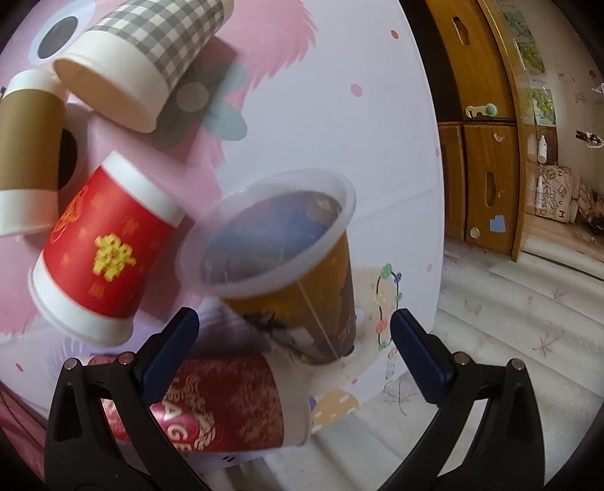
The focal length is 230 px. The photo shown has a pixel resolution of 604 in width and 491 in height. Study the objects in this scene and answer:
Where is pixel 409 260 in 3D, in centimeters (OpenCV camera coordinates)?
(14.1, 2.6, 26.6)

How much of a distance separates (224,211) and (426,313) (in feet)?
1.144

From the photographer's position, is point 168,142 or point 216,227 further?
point 216,227

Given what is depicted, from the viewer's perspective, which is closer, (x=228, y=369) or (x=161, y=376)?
(x=161, y=376)

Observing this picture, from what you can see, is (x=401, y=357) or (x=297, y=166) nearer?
(x=297, y=166)

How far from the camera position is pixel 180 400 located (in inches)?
3.95

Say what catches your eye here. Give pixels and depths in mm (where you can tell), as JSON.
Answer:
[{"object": "brown printed sleeve", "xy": [321, 302]}, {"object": "tall dark-red paper cup", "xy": [227, 404], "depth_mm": 109}, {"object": "cartoon-printed bench", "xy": [378, 113], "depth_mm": 193}]

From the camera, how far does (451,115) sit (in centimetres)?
51.2

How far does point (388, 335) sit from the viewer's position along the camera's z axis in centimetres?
28.7

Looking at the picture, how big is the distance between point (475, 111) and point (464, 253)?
17.11 inches

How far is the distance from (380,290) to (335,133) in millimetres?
176

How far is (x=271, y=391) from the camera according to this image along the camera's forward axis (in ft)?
0.400

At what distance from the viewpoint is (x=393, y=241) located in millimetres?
241

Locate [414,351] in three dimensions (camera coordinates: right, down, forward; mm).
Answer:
(50, 48, 82)

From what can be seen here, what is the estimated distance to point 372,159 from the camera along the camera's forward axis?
201 millimetres

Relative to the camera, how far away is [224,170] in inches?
5.78

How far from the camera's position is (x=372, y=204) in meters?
0.213

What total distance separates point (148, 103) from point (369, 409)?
18.84 inches
